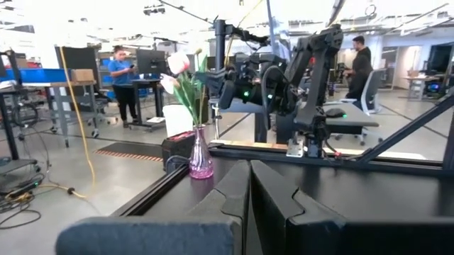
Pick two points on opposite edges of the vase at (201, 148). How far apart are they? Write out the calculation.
Actual size ~ 14.4 cm
Endpoints: (201, 126), (201, 178)
Size in pixels = 178 - 126 = 52 px
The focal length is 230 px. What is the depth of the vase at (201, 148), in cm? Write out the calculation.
Distance from the camera = focal length * actual size / size in pixels = 230 * 14.4 / 52 = 63.7 cm
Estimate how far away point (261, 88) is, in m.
0.572
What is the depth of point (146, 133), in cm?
421.9
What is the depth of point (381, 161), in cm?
68.9
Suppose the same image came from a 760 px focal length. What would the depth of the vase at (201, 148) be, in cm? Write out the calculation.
Distance from the camera = focal length * actual size / size in pixels = 760 * 14.4 / 52 = 210.5 cm
